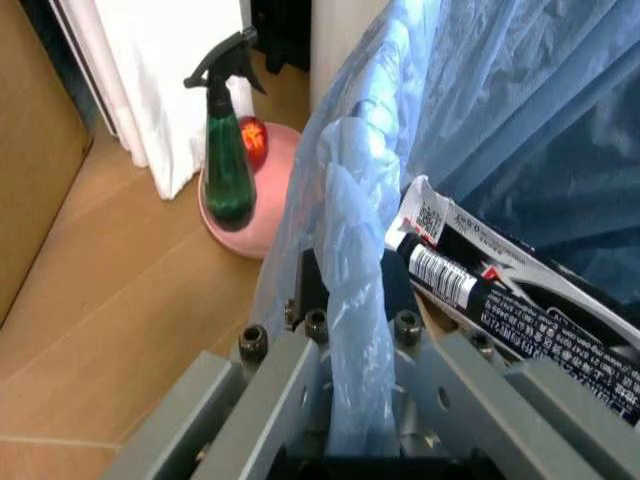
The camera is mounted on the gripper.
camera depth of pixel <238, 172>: 463 mm
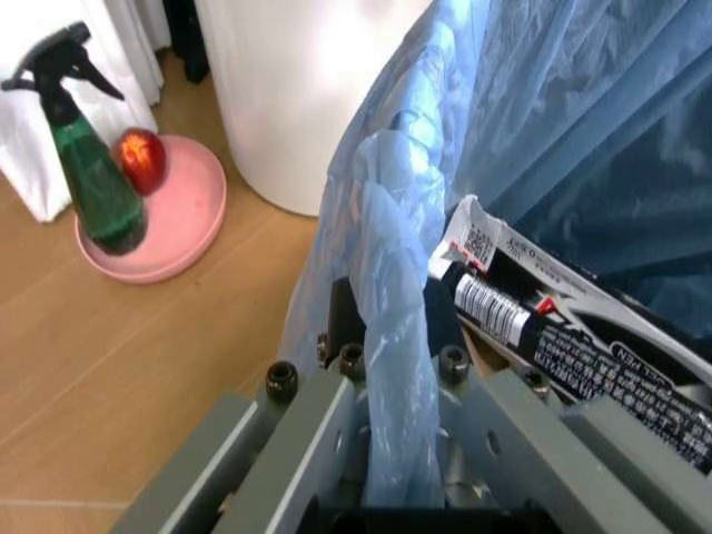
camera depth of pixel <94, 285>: 506 mm
